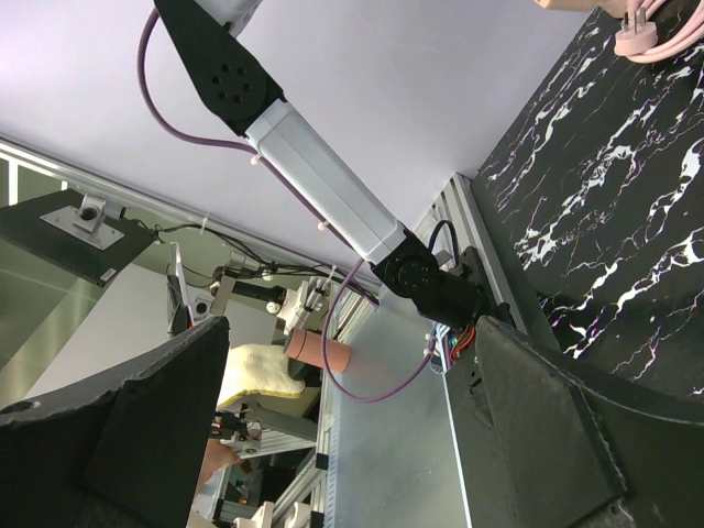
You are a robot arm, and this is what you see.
Tell me how far into the scene point (517, 266) sits, measured from the camera. In inches, please.

20 in.

Tell me how far into the scene point (59, 294) sits, measured from the camera. In inches, please.

122 in.

Tell me how far into the scene point (591, 39) sits, measured from the camera. In inches, please.

21 in.

Tell me how far into the scene point (138, 167) sits, measured from the camera. In inches, please.

30 in.

Tell me how far into the scene point (59, 223) sits, measured from the camera. In inches, please.

30 in.

Tell me how far into the scene point (292, 371) sits, measured from the camera. In inches, please.

90 in.

From the camera, how far is point (86, 332)? In inches, please.

88 in.

what is distance between point (86, 332) and point (292, 371)
In inches, please.

43 in.

